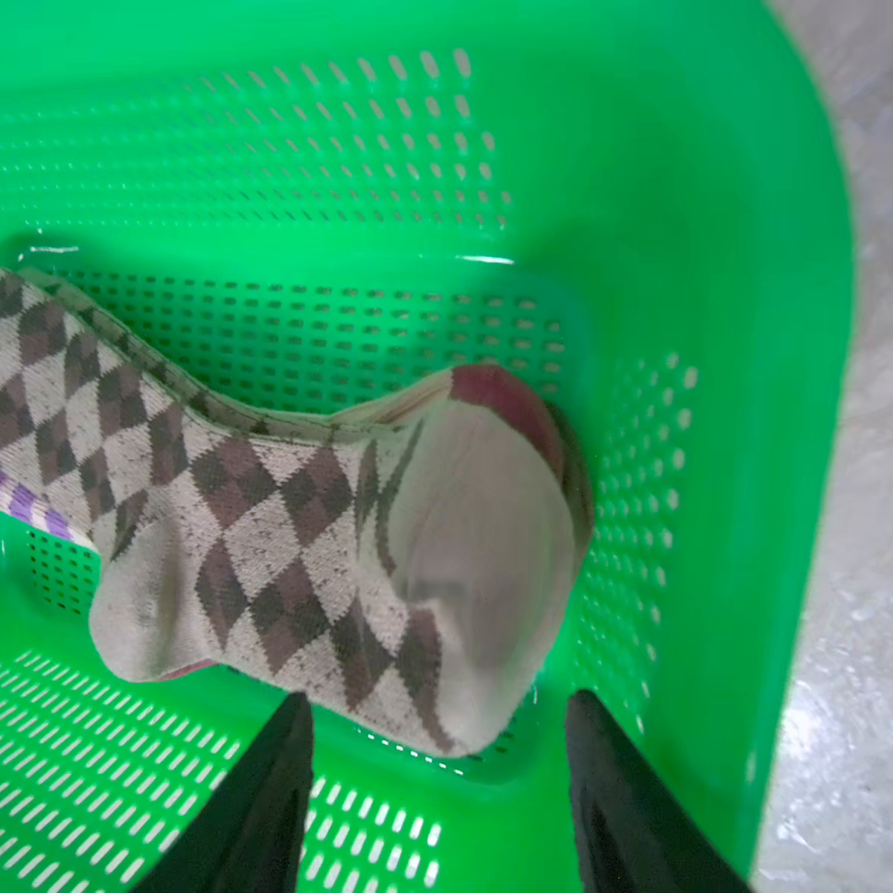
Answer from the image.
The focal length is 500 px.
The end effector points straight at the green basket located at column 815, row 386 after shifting 2.1 in right and 2.4 in up.
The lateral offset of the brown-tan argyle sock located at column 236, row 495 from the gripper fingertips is 2.8 in left.
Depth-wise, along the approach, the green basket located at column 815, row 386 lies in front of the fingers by 0.3 in.
